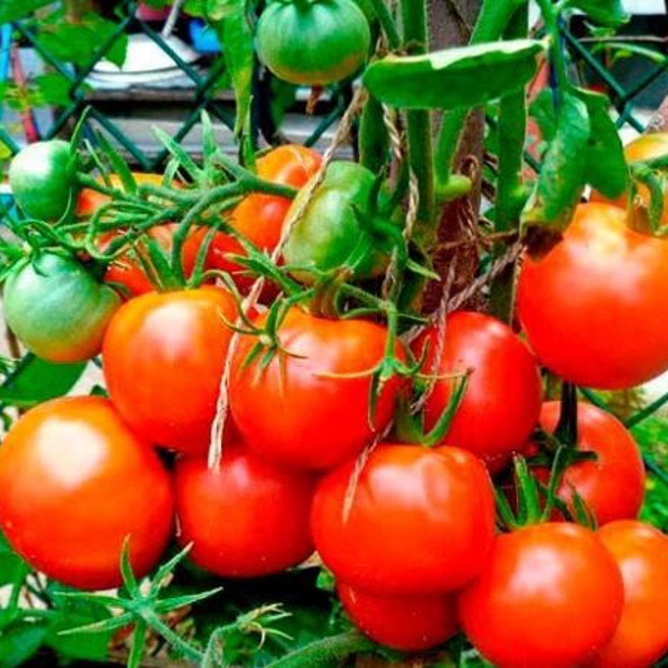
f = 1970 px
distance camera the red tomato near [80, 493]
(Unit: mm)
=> About 770 millimeters
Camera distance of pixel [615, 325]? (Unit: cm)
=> About 72.6 centimeters
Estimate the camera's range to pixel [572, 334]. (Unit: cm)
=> About 73.4 centimeters
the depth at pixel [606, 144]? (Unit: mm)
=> About 686 millimeters
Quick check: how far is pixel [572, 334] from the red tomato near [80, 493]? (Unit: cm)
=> About 20.2 centimeters
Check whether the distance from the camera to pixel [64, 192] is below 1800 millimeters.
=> Yes
